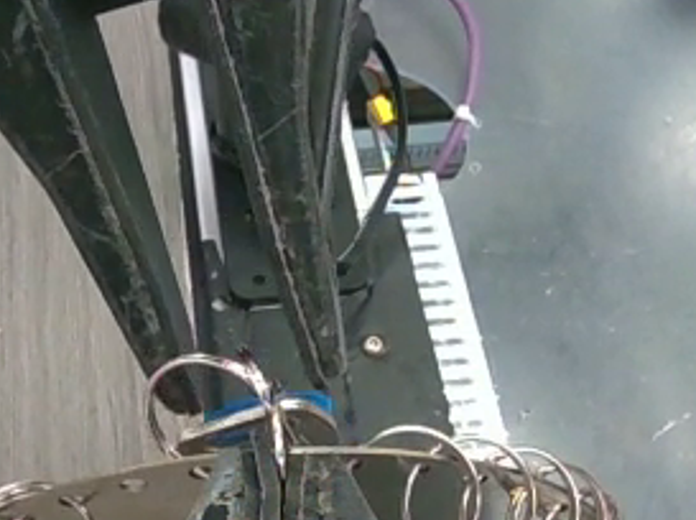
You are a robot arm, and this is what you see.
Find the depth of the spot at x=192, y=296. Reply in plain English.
19.4 in from the camera.

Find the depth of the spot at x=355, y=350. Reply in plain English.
18.8 in from the camera.

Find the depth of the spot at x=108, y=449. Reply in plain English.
17.4 in from the camera.

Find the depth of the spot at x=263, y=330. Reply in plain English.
19.0 in from the camera.

